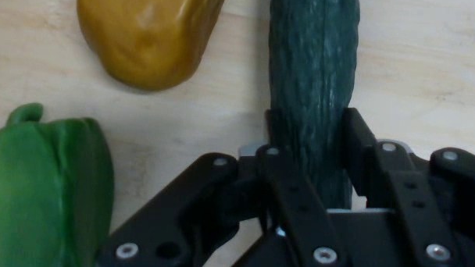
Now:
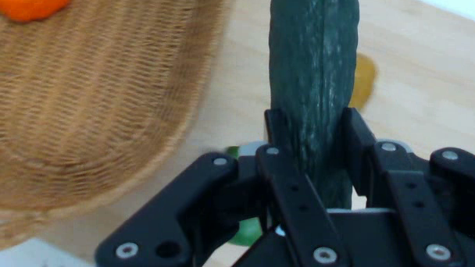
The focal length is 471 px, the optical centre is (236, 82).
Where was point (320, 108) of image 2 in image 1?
moved
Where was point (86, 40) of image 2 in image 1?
out of view
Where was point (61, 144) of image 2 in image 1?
out of view
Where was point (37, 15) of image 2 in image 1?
out of view
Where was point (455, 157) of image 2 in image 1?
on the gripper
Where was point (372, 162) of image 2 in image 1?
on the gripper
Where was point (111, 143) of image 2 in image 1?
out of view
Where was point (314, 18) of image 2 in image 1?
moved
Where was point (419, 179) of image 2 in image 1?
on the gripper
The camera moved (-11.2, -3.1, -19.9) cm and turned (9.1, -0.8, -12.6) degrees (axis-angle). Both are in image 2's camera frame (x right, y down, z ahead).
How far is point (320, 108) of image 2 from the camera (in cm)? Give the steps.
In image 1: it moved, so can't triangulate
Depth ≈ 18.5 cm
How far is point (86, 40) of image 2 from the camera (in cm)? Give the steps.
In image 1: out of view, so can't triangulate
Depth ≈ 45.9 cm
